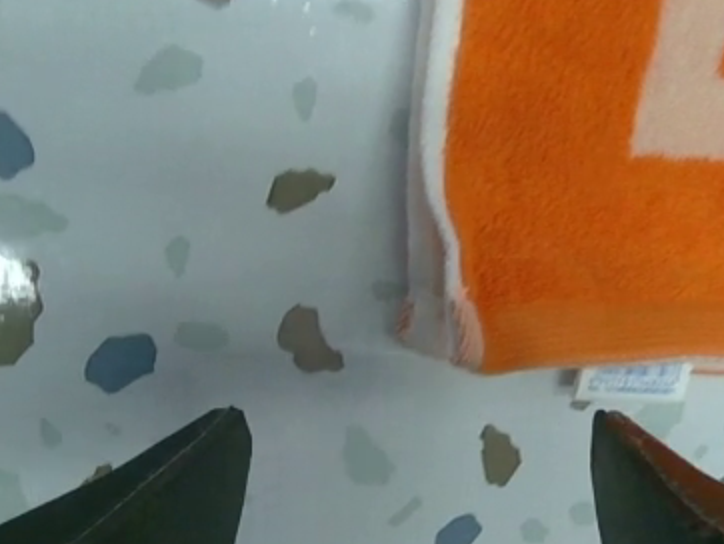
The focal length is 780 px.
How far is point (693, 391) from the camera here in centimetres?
21.7

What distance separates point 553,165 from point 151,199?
8.9 centimetres

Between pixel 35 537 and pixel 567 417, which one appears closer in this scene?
pixel 35 537

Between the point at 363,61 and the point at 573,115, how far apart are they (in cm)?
5.0

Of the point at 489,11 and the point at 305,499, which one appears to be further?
the point at 305,499

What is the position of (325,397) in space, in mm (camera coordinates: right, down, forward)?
(-9, 30, 189)

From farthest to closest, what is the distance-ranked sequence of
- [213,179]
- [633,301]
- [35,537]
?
[633,301], [213,179], [35,537]

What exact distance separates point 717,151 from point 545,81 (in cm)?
5.1

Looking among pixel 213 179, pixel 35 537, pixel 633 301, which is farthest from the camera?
pixel 633 301

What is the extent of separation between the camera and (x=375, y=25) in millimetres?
170

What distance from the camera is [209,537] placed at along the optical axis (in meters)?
0.13

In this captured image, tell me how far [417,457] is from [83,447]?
0.258 ft

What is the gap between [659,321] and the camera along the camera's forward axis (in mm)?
194

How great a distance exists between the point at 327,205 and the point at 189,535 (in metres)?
0.08

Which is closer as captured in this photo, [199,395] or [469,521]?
[199,395]

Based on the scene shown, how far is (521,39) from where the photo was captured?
0.570 ft

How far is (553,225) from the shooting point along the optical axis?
7.15 inches

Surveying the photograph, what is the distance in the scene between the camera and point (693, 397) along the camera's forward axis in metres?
0.22

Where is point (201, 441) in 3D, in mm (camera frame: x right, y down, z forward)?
(-25, 26, 125)

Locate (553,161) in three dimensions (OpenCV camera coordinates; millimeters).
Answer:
(44, -26, 178)

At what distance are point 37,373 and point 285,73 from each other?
8.2cm

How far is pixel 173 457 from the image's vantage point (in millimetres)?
117

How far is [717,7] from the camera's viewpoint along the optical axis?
0.592 ft
